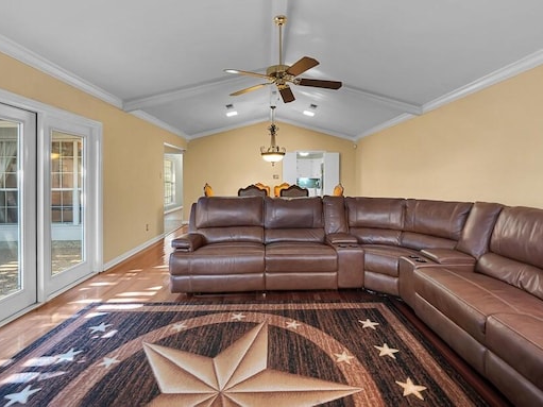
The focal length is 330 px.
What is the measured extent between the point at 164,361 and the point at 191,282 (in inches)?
52.1

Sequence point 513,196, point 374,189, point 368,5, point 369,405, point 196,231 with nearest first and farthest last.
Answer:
point 369,405 < point 368,5 < point 513,196 < point 196,231 < point 374,189

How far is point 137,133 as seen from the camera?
19.0 ft

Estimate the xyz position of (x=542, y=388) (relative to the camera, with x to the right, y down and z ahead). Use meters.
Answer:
(1.27, 0.87, 1.52)

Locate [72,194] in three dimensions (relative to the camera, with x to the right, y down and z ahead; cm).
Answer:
(-244, -10, 414)

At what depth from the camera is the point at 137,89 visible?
4.69m

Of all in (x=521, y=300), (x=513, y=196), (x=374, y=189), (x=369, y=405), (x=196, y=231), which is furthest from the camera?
(x=374, y=189)

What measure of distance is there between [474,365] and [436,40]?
294 cm

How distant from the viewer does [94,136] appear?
4415 millimetres

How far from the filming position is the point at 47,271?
3556 mm

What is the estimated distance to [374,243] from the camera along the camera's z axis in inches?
163

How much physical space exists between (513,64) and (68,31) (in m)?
4.25

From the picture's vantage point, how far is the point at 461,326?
221 centimetres

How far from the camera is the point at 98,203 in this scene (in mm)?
4501

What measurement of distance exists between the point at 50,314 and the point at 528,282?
13.5 feet

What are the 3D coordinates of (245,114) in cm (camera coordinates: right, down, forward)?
(-62, -218, 810)

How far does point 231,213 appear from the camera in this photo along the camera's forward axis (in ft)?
14.5

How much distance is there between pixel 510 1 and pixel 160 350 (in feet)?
12.2

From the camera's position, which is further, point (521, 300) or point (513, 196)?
point (513, 196)

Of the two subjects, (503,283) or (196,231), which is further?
(196,231)

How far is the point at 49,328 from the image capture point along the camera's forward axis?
287 cm

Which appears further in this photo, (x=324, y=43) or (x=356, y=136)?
(x=356, y=136)

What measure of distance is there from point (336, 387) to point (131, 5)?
321 cm
